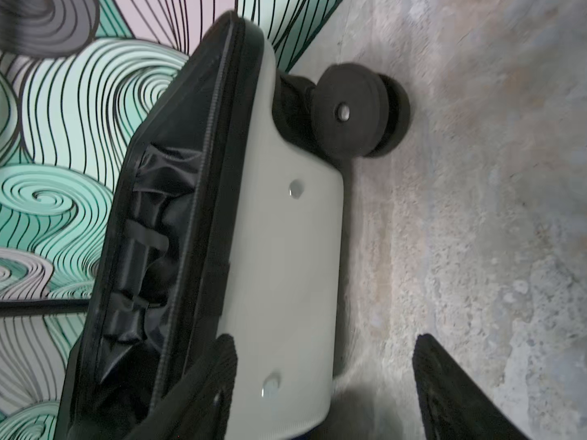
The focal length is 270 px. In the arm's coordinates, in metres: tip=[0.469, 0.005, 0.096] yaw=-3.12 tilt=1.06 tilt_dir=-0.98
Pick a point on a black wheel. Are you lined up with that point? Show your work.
Black wheel: pixel (350, 112)
Where the gripper would land if it went straight down: (429, 333)
Offset right in the picture ≈ -0.019 m
Offset up in the picture ≈ 0.127 m
Picture right, in the arm's axes = (cos(yaw), sin(yaw)) = (cos(-3.12), sin(-3.12)) = (-1.000, -0.022)
Picture up, in the arm's axes = (-sin(yaw), cos(yaw)) = (0.022, -1.000)
Move = offset right × picture right + offset up × picture up = -0.019 × (-1.000, -0.022) + 0.127 × (0.022, -1.000) = (0.022, -0.127) m
Goal = tip + move = (0.469, 0.005) + (0.022, -0.127) = (0.491, -0.122) m
Distance to move = √(0.022² + (-0.127)²) = 0.129 m
Lined up (within 0.02 m)? 0.129 ≥ 0.02, so no
